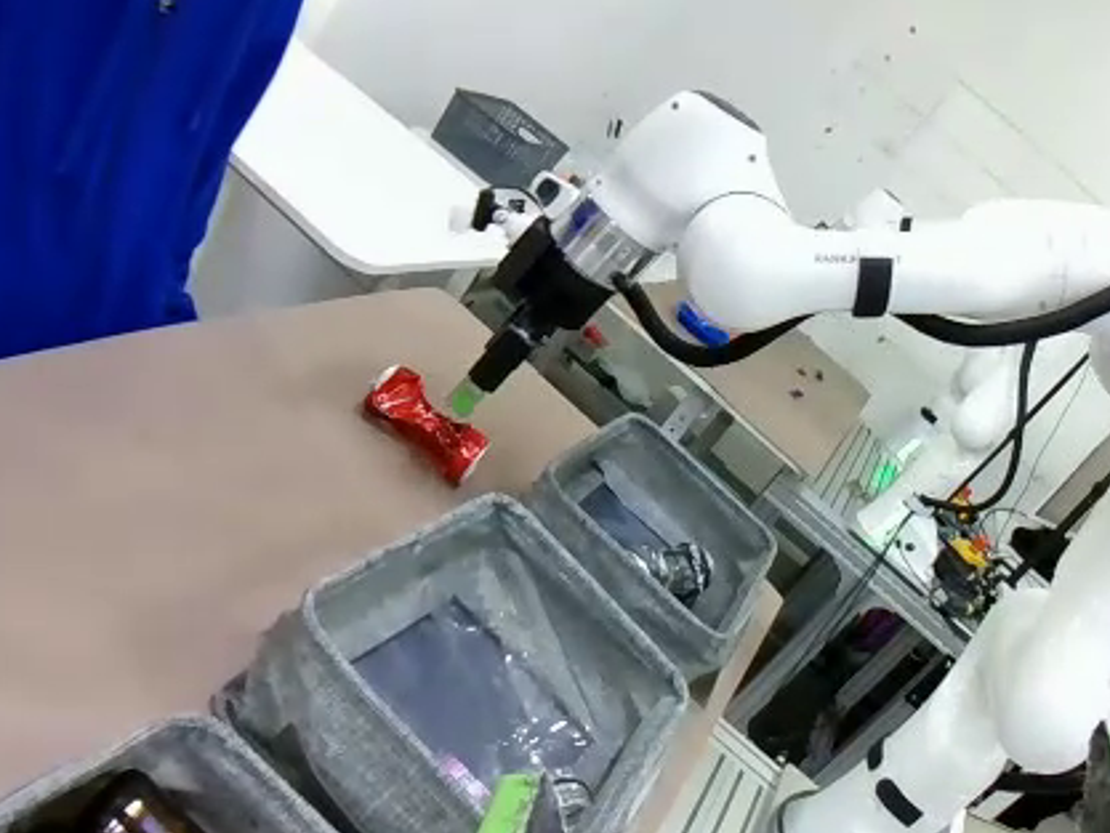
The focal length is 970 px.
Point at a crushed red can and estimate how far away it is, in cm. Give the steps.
Pixel: (451, 443)
Edge pixels: (375, 382), (476, 461)
Span in pixels = √((476 − 375)² + (461 − 382)²) = 128 px
True span ≈ 12.0 cm
Depth = focal length × true span / span in pixels = 970 × 12.0 / 128 = 90.9 cm
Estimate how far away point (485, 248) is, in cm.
146.6
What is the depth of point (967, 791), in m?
0.915
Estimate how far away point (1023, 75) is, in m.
2.689
